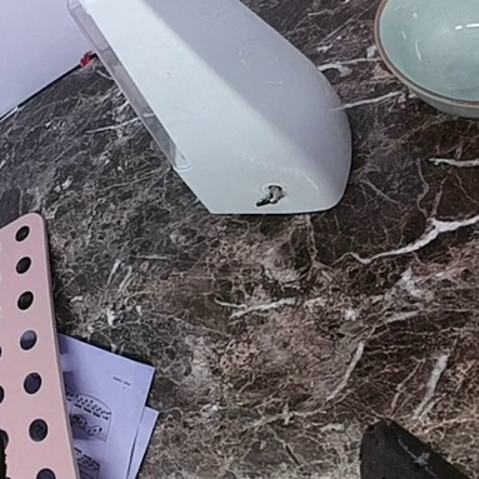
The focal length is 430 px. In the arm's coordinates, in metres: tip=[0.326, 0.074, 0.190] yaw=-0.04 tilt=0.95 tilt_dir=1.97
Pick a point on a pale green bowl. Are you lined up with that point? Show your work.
Pale green bowl: at (465, 33)
Where the gripper would land if lowered straight down: (337, 410)
Error right in the image: about 0.137 m
Error up in the image: about 0.223 m
Image right, in the arm's axes = (cos(yaw), sin(yaw)) = (cos(-0.04), sin(-0.04)) = (0.999, -0.040)
Image up, in the arm's axes = (-sin(yaw), cos(yaw)) = (0.040, 0.999)
Move = error right * image right + error up * image up = 0.137 * (0.999, -0.040) + 0.223 * (0.040, 0.999) = (0.146, 0.217) m
New position = tip + move = (0.326, 0.074) + (0.146, 0.217) = (0.472, 0.291) m
Length of the move = sqrt(0.146^2 + 0.217^2) = 0.262 m
Lined up (within 0.02 m)? 0.262 >= 0.02, so no
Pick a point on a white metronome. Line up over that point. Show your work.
White metronome: at (240, 113)
Where the gripper would land if lowered straight down: (337, 410)
Error right in the image: about -0.008 m
Error up in the image: about 0.146 m
Image right, in the arm's axes = (cos(yaw), sin(yaw)) = (cos(-0.04), sin(-0.04)) = (0.999, -0.040)
Image up, in the arm's axes = (-sin(yaw), cos(yaw)) = (0.040, 0.999)
Move = error right * image right + error up * image up = -0.008 * (0.999, -0.040) + 0.146 * (0.040, 0.999) = (-0.002, 0.146) m
New position = tip + move = (0.326, 0.074) + (-0.002, 0.146) = (0.324, 0.220) m
Length of the move = sqrt((-0.002)^2 + 0.146^2) = 0.146 m
Already lined up (within 0.02 m)? 0.146 >= 0.02, so no
